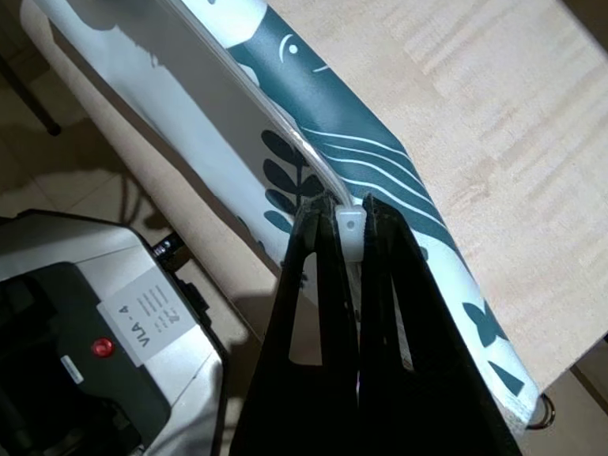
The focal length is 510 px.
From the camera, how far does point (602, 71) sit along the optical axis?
244mm

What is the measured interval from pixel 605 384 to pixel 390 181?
40.69 inches

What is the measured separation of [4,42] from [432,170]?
1141mm

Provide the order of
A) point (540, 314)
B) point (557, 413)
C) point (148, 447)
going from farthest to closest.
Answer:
point (557, 413), point (148, 447), point (540, 314)

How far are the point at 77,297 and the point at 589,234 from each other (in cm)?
67.4

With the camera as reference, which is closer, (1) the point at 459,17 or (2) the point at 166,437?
(1) the point at 459,17

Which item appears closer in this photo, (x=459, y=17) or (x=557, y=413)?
(x=459, y=17)

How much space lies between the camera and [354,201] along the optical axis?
126mm

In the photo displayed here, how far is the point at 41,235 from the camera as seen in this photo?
732 millimetres

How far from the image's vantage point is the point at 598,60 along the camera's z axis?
9.64 inches

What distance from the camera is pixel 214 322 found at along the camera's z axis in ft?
3.287

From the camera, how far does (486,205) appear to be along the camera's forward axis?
229mm

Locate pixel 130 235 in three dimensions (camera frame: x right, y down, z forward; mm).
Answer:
(-253, 11, 740)

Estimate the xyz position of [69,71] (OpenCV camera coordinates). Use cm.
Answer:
(-11.2, -7.5, 24.2)

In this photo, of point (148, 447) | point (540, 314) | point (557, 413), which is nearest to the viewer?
point (540, 314)

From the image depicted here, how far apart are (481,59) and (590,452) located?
3.437 ft

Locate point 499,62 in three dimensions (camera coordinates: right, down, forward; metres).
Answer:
(0.093, -0.079, 0.241)

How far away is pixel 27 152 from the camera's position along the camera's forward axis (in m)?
1.024

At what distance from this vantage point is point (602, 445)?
3.298ft

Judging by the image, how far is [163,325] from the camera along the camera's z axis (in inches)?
28.40

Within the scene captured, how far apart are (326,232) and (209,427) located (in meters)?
0.673

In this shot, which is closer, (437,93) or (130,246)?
(437,93)
